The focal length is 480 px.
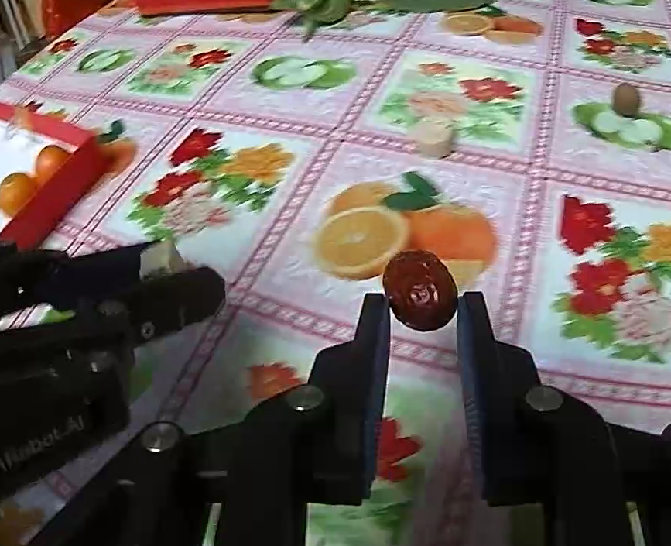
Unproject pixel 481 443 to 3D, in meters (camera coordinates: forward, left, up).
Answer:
(0.075, -0.023, -0.030)

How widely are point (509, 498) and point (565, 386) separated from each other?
0.11 metres

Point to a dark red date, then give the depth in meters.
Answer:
(419,288), 0.127 meters

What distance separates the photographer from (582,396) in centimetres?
15.7

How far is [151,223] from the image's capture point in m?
0.24

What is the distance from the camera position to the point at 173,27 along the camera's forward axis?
1.349ft

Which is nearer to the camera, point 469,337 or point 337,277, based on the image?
point 469,337

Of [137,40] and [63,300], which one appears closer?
[63,300]

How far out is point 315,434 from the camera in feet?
0.27

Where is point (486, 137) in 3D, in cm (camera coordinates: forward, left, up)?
(24.8, -8.3, 7.5)

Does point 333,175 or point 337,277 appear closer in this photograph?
point 337,277

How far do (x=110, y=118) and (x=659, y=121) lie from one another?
385mm

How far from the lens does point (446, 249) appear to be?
0.683 ft

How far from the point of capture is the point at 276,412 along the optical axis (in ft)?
0.27

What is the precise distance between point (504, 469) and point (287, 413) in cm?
3.8

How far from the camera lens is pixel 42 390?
89 millimetres

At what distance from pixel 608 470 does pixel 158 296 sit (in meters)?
0.13

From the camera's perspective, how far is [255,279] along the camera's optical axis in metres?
0.21
